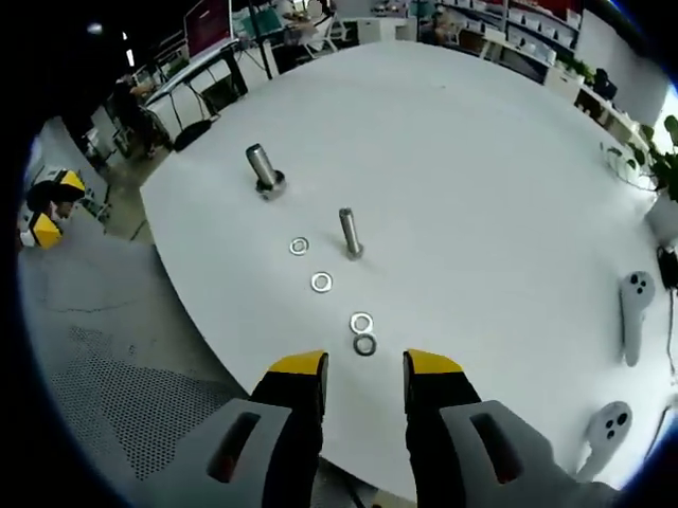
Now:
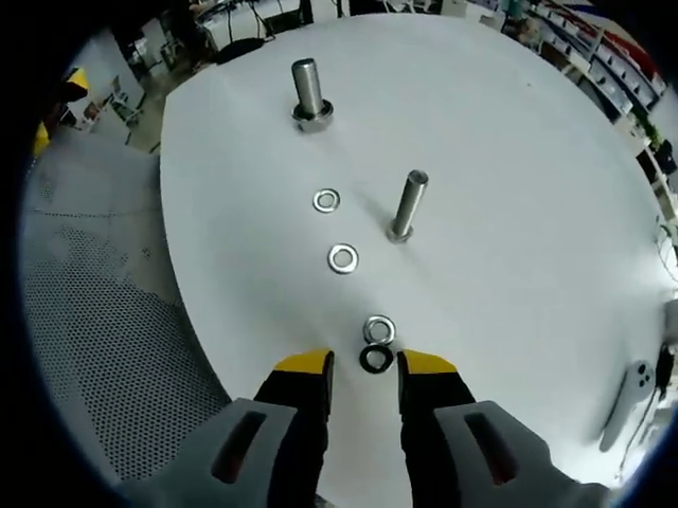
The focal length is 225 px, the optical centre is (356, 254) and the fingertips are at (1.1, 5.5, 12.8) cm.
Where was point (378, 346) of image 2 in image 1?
[364, 334]
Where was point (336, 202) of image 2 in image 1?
[306, 245]
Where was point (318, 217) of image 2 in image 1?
[295, 259]
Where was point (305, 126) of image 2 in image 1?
[268, 195]
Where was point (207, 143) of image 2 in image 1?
[193, 225]
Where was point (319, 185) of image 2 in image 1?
[291, 237]
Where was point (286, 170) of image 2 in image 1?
[263, 233]
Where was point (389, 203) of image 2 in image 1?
[343, 234]
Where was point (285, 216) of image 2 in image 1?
[272, 265]
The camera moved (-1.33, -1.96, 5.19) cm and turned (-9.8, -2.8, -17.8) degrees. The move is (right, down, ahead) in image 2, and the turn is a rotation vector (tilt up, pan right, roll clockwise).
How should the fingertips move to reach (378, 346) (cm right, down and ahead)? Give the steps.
Match in image 1: (364, 334)
Lens distortion: small
Corrected for the turn = (364, 334) rotated by (9.8, 2.8, 17.8) degrees = (356, 294)
Shift in y = 294 - 346 = -52 px
Pixels from centre = 294 - 254 = 40 px
Depth = (focal length * move down - pixels from centre * move ahead) / shift = (225 * (-1.96) - 40 * 5.19) / (-52) = (-441 - 207.6) / (-52) = -648.6 / (-52) = 12.5 cm
Right of the camera ~ 1.3 cm
Down from the camera ~ 5.5 cm
From the fingertips = (right, down, depth) - fingertips = (1.3, 5.5, 12.5) - (1.1, 5.5, 12.8) = (0.2, 0.0, -0.3) cm
If I closed now, would that point be between the fingertips? yes
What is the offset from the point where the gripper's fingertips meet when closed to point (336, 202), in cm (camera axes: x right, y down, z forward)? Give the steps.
Match in image 1: (306, 245)
Lens distortion: small
Corrected for the turn = (306, 245) rotated by (9.8, 2.8, 17.8) degrees = (327, 193)
Shift in x = 327 - 336 = -9 px, too small to triangulate
Depth ~ 15.3 cm
Right of the camera = (x - centre x) * depth / focal length = (336 - 356) * 15.3 / 225 = -1.4 cm
Down from the camera = (y - centre y) * depth / focal length = (202 - 254) * 15.3 / 225 = -3.5 cm
From the fingertips = (right, down, depth) - fingertips = (-1.4, -3.5, 15.3) - (1.1, 5.5, 12.8) = (-2.5, -9.0, 2.5) cm
If I closed now, would that point be between the fingertips? no
